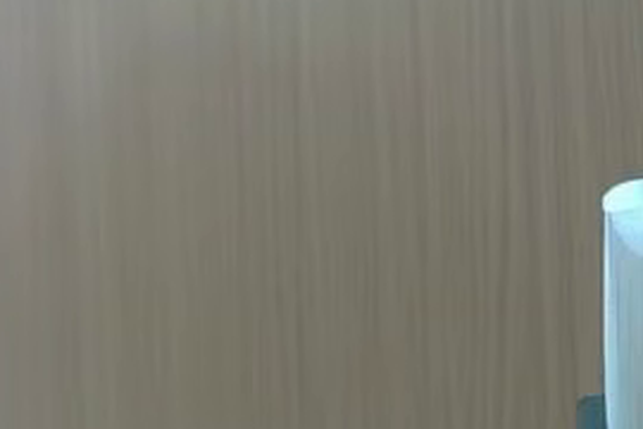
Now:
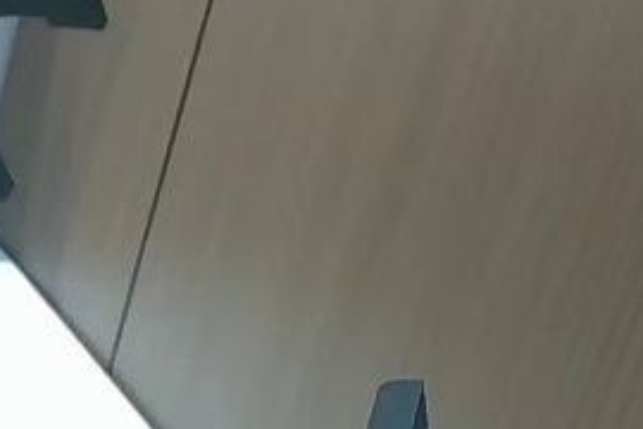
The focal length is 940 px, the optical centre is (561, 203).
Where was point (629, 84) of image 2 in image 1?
[235, 356]
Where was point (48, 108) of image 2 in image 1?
out of view
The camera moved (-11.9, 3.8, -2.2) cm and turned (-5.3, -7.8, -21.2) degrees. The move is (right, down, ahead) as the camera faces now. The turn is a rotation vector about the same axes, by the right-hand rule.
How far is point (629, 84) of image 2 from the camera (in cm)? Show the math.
Same point in image 1: (235, 356)
Lens distortion: small
Corrected for the turn = (235, 356) rotated by (5.3, 7.8, 21.2) degrees = (356, 166)
Parallax in x = 356 - 629 = -273 px
Pixels from centre = 356 - 561 = -205 px
Depth = (focal length × move right - pixels from centre × move ahead) / parallax = (940 × (-11.9) - (-205) × (-2.2)) / (-273) = (-11186 - 451) / (-273) = -11637 / (-273) = 42.6 cm
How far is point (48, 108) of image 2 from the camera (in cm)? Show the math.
Same point in image 1: out of view, so can't triangulate
Depth by eye ≈ 84.3 cm
